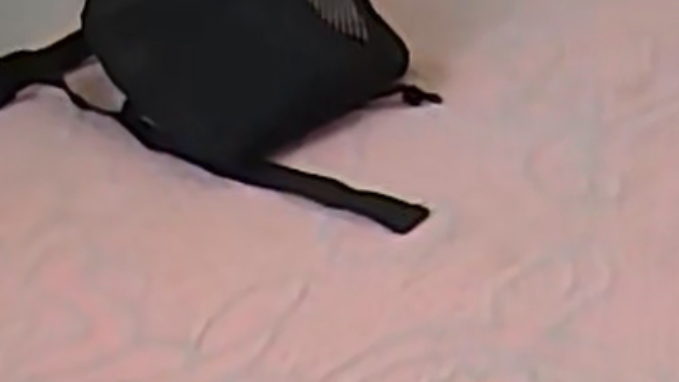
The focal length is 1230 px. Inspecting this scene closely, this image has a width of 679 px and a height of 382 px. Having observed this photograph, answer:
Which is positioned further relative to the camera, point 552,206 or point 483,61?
point 483,61

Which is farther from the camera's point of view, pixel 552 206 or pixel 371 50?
pixel 371 50

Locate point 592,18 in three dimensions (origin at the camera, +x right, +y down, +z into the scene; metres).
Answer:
(0.155, -0.107, 0.785)

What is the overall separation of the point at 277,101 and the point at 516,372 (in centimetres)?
25.3

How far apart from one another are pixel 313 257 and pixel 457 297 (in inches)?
2.87

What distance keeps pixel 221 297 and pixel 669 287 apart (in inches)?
7.76

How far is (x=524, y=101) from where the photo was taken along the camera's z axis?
2.352 ft

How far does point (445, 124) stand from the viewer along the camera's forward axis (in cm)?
69.5

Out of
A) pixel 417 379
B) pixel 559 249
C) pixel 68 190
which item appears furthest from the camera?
pixel 68 190

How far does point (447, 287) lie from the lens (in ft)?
1.835

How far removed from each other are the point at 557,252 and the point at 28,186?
0.280 meters

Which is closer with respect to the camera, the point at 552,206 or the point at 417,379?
the point at 417,379

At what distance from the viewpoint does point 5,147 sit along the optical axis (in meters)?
0.692

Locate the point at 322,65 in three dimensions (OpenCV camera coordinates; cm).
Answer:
(-1.0, -7.4, 72.4)

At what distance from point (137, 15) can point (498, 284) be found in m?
0.315

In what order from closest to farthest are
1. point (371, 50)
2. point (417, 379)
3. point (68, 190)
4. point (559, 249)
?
point (417, 379), point (559, 249), point (68, 190), point (371, 50)

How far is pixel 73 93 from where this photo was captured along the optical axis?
72.4 cm

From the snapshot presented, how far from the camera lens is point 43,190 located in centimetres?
65.2

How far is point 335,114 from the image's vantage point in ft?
2.350

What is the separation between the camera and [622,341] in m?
0.528

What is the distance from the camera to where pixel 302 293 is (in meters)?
0.562

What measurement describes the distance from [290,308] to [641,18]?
348 millimetres

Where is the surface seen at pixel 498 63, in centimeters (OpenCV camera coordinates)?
(9.4, -7.6, 75.3)
